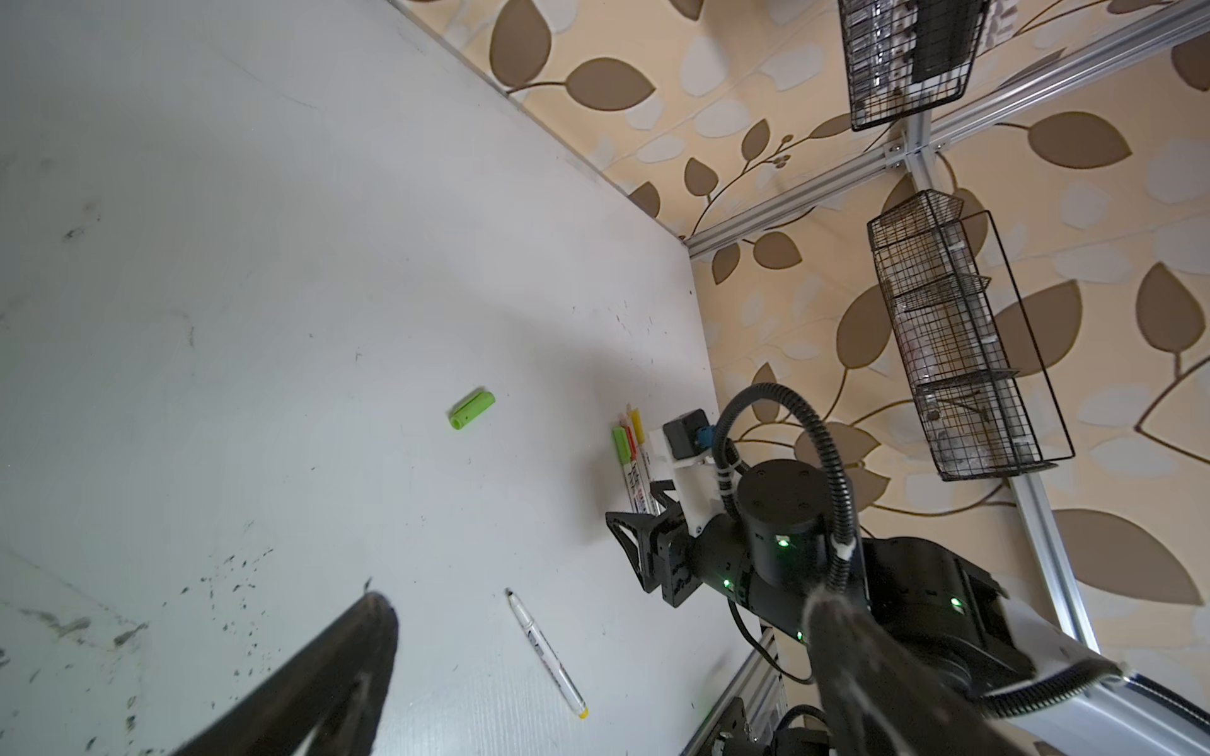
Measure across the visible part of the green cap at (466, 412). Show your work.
True size ≈ 3.9 cm
Edges: (451, 425), (491, 393)
Size in the image = sqrt((491 - 451)^2 + (425 - 393)^2) = 51 px
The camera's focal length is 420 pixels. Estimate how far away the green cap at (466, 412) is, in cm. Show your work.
Distance from the camera = focal length * true size / size in the image = 420 * 3.9 / 51 = 32.1 cm
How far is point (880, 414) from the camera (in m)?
0.699
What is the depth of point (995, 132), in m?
0.635
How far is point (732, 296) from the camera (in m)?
0.868
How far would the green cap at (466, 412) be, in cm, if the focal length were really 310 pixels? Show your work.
Distance from the camera = focal length * true size / size in the image = 310 * 3.9 / 51 = 23.7 cm
